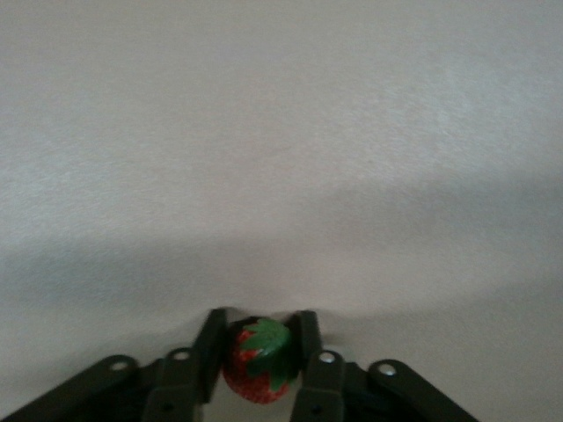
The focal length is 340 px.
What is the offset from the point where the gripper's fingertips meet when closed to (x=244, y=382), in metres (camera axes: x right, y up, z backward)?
(-0.005, -0.003, 0.032)

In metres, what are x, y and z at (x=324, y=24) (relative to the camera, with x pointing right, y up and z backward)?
(0.017, 0.083, -0.148)

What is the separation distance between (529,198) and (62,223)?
0.688ft

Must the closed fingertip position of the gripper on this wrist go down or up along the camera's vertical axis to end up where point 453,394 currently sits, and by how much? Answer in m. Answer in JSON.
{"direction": "down", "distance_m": 0.021}

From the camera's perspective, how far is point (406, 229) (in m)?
0.15

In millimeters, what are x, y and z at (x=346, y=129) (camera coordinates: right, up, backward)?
(27, 38, -150)

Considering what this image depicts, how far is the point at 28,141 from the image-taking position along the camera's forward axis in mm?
150

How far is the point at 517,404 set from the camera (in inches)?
6.15

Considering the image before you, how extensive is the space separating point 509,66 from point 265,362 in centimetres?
16.4

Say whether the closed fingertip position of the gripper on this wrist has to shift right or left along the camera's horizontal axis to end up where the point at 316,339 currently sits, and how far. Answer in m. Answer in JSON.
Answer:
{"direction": "right", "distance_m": 0.023}

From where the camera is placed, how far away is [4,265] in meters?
0.15

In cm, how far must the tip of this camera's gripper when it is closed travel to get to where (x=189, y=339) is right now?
3.5

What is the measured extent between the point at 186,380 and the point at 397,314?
96 millimetres

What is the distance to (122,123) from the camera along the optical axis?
150mm

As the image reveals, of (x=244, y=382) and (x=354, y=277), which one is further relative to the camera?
(x=354, y=277)

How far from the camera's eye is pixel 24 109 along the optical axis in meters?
0.15

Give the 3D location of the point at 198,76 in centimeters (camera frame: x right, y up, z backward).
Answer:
(-3.8, 6.1, -14.9)

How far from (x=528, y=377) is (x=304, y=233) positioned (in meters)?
0.12

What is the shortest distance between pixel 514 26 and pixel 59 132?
20.6 cm

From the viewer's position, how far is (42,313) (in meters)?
0.15

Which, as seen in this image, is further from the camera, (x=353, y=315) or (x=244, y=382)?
(x=353, y=315)

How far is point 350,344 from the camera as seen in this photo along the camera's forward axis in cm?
15.5

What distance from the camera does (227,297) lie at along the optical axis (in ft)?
0.50

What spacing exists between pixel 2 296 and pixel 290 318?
13.1 cm
